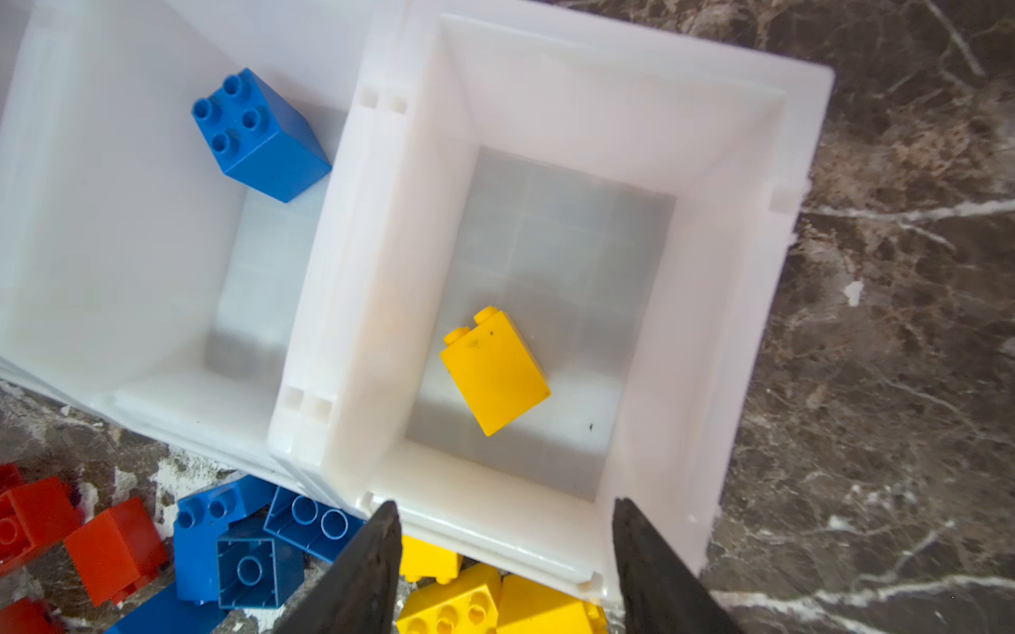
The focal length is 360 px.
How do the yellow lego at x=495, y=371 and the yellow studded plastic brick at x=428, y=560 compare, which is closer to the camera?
Comparing how far the yellow lego at x=495, y=371 and the yellow studded plastic brick at x=428, y=560 are from the camera, the nearer is the yellow lego.
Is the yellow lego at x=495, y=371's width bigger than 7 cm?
No.
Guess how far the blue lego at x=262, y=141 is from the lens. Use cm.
The z-distance from the camera to the blue lego at x=262, y=141 is 15.1 cm.
